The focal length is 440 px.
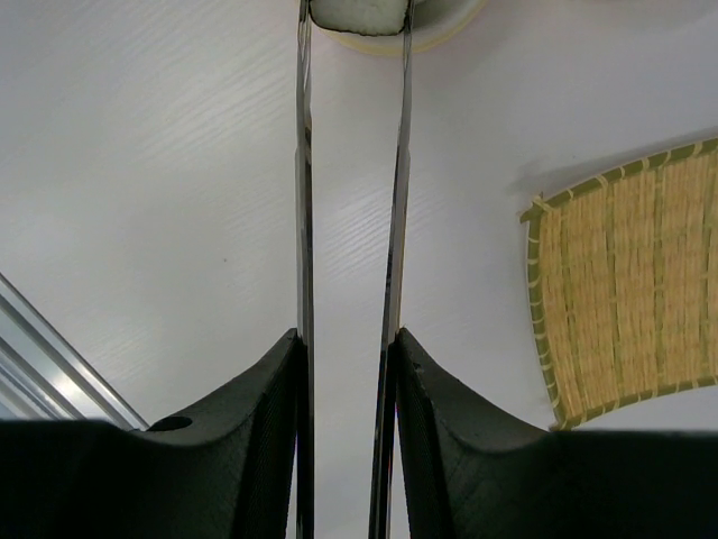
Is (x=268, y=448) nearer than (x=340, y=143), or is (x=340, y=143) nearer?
(x=268, y=448)

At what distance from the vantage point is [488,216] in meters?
0.310

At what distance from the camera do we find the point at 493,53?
266 mm

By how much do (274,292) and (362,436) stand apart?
6.41 inches

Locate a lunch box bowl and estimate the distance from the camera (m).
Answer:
(449,24), 0.215 m

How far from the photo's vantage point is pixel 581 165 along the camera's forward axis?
29.6cm

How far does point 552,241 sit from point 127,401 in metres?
0.371

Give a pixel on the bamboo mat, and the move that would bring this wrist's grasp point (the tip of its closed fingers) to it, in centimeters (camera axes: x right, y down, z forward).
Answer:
[628, 303], offset (21.2, 0.3, 18.8)

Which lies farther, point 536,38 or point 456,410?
point 536,38

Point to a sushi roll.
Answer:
(357,14)

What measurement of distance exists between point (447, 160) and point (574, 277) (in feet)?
0.433

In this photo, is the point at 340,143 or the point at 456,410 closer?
the point at 456,410

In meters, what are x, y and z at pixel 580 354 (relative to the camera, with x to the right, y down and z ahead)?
(0.179, 0.065, 0.353)

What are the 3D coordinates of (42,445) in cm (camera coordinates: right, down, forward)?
(-2.4, 1.3, 3.3)

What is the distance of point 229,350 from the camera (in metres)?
0.359

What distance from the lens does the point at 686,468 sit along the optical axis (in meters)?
0.032

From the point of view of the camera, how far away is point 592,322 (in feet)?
1.124

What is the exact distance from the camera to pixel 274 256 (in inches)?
12.72

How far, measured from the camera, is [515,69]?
0.885 feet

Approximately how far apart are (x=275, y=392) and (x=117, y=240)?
0.920ft
